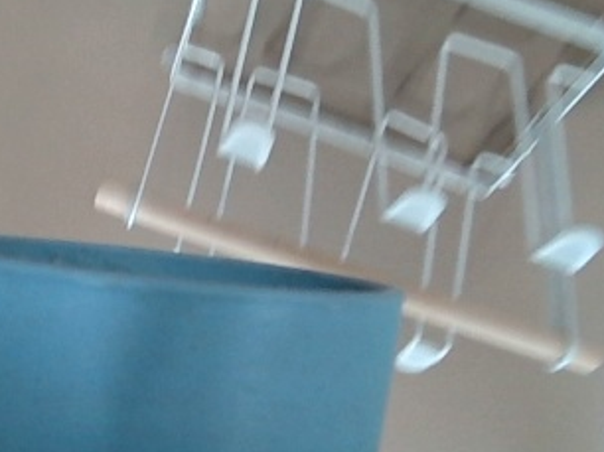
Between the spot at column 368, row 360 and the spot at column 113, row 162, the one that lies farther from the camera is the spot at column 113, row 162.
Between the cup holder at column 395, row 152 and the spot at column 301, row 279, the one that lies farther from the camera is the cup holder at column 395, row 152.
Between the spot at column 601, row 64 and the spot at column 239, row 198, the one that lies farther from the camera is the spot at column 239, row 198.
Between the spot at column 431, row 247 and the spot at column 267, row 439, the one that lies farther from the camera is the spot at column 431, row 247.
